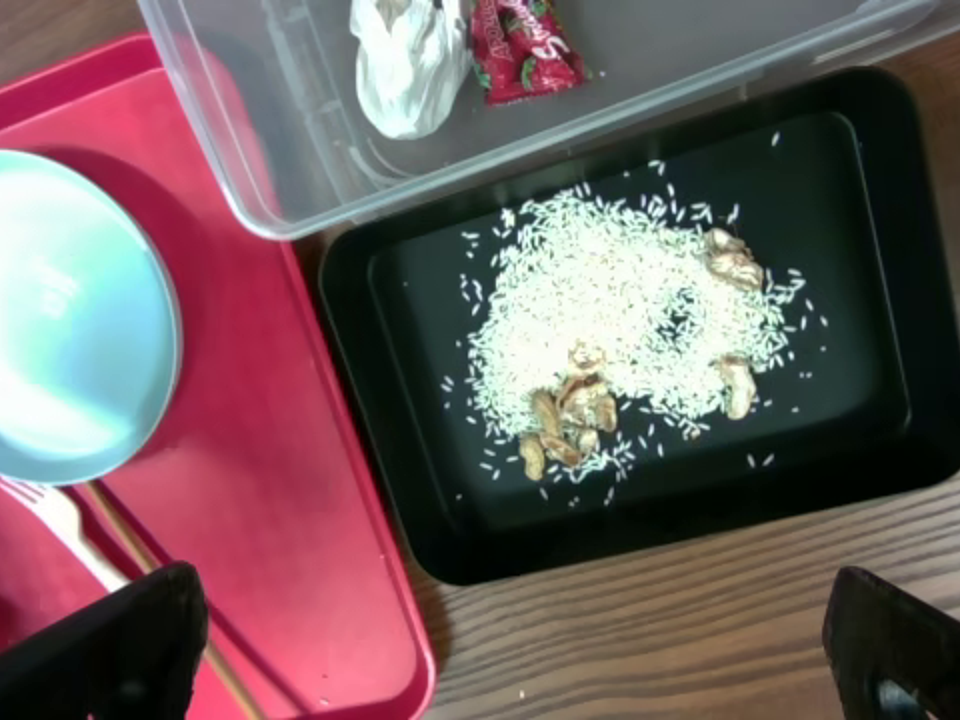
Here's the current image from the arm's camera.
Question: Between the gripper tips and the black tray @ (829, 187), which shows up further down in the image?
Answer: The gripper tips.

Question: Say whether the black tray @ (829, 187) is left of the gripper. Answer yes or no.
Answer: No.

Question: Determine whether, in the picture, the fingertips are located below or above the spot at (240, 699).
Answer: Above.

